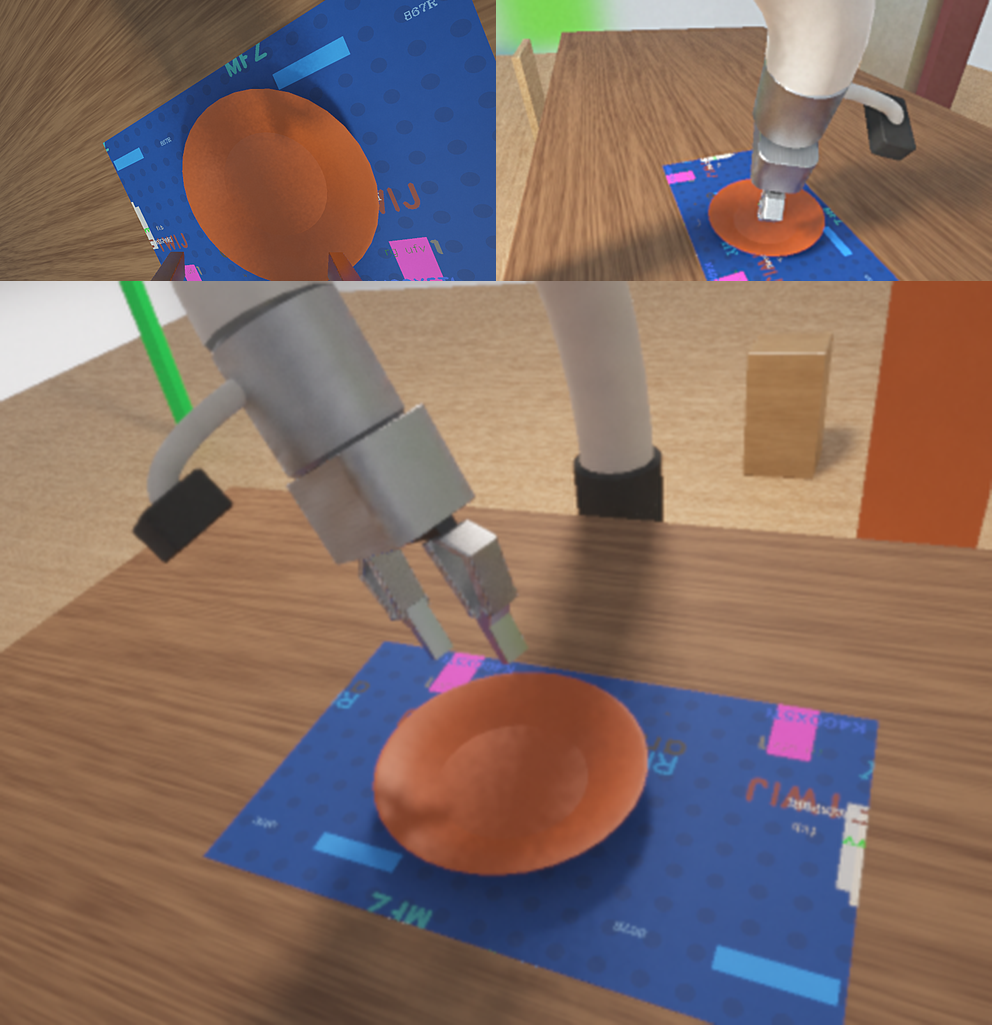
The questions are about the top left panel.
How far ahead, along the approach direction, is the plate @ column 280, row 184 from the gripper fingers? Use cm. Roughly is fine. about 8 cm
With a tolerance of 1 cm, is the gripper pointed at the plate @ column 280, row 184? no
